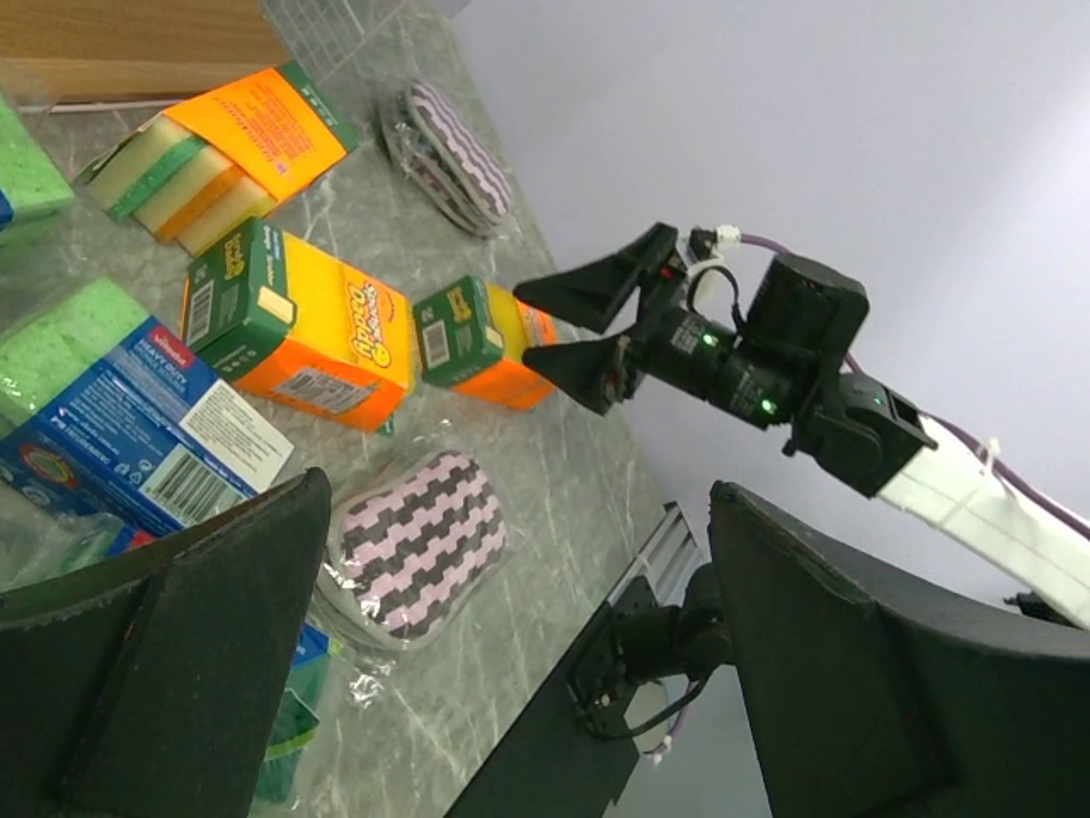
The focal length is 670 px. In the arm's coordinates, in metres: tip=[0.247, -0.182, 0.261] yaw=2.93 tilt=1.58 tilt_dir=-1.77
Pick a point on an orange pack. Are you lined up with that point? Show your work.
Orange pack: at (297, 328)
Going straight down, the gripper lands at: (37, 692)
Error right in the image ≈ 0.017 m
Error up in the image ≈ 0.186 m
Image right, in the arm's axes = (cos(yaw), sin(yaw)) = (cos(2.93), sin(2.93)) = (-0.978, 0.210)
Image up, in the arm's axes = (-sin(yaw), cos(yaw)) = (-0.210, -0.978)
Move = error right × image right + error up × image up = 0.017 × (-0.978, 0.210) + 0.186 × (-0.210, -0.978) = (-0.056, -0.178) m
Goal = tip + move = (0.247, -0.182) + (-0.056, -0.178) = (0.191, -0.360) m
Distance to move = √((-0.056)² + (-0.178)²) = 0.187 m
Lined up (within 0.02 m)? 0.187 ≥ 0.02, so no
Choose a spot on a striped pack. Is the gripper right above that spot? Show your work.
Striped pack: at (414, 544)
Going straight down, the gripper lands at: (37, 692)
Error right in the image ≈ 0.135 m
Error up in the image ≈ 0.111 m
Image right, in the arm's axes = (cos(yaw), sin(yaw)) = (cos(2.93), sin(2.93)) = (-0.978, 0.210)
Image up, in the arm's axes = (-sin(yaw), cos(yaw)) = (-0.210, -0.978)
Move = error right × image right + error up × image up = 0.135 × (-0.978, 0.210) + 0.111 × (-0.210, -0.978) = (-0.155, -0.080) m
Goal = tip + move = (0.247, -0.182) + (-0.155, -0.080) = (0.092, -0.262) m
Distance to move = √((-0.155)² + (-0.080)²) = 0.174 m
Lined up (within 0.02 m)? 0.174 ≥ 0.02, so no
